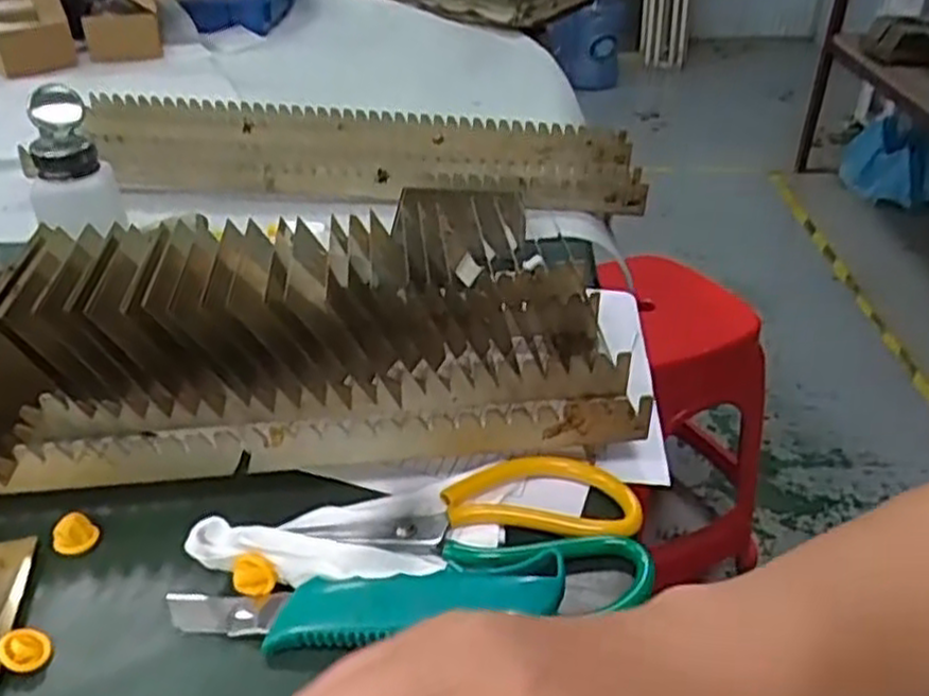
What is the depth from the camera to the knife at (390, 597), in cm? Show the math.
Edge pixels: (180, 629), (564, 589)
Physical size across the view: about 17.1 cm
Size in pixels = sqrt((564 - 180)^2 + (629 - 589)^2) = 386 px
Focal length: about 810 px
Distance = focal length * physical size / size in pixels = 810 * 17.1 / 386 = 35.9 cm
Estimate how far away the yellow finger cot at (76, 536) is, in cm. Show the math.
Edge pixels: (51, 533), (101, 533)
Physical size across the view: about 2.5 cm
Size in pixels = 101 - 51 = 50 px
Distance = focal length * physical size / size in pixels = 810 * 2.5 / 50 = 40.5 cm
